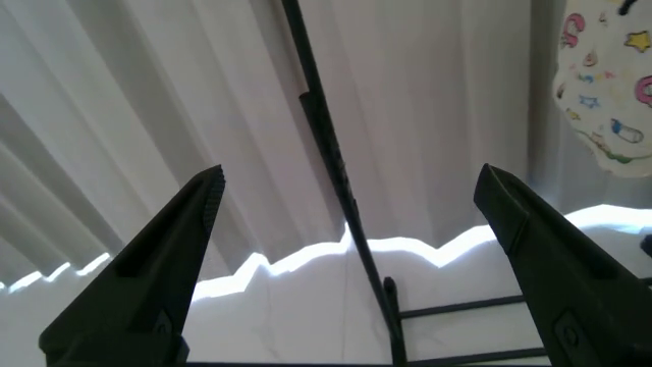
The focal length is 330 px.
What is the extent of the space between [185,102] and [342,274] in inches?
27.02

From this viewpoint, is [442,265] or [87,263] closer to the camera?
[442,265]

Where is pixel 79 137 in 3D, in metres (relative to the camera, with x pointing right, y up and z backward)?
(-0.703, 0.137, -0.945)

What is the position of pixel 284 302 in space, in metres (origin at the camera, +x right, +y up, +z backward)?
(-0.124, -0.372, -1.045)

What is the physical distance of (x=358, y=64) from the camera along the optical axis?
2.623 ft

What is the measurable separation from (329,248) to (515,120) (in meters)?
0.677

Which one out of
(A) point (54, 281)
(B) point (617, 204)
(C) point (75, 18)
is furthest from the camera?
(A) point (54, 281)

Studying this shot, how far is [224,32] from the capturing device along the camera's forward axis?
0.777m

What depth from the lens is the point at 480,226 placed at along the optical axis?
1.049m

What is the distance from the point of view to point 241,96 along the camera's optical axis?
2.843ft

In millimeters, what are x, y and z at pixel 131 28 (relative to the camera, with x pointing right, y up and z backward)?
(-459, 375, -784)

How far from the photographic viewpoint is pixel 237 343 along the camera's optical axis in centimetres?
98.5

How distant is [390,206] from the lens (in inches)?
40.61

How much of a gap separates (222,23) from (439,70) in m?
0.521

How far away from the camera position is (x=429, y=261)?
101.4 cm

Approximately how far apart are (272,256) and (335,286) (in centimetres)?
26.0

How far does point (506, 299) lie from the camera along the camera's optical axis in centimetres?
86.9

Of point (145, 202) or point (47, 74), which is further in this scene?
point (145, 202)

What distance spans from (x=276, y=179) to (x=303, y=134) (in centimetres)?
17.6

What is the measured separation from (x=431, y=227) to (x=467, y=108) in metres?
0.369

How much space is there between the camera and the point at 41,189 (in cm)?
123.6

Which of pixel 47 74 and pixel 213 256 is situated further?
pixel 213 256

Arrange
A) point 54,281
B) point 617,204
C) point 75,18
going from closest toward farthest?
point 75,18 → point 617,204 → point 54,281
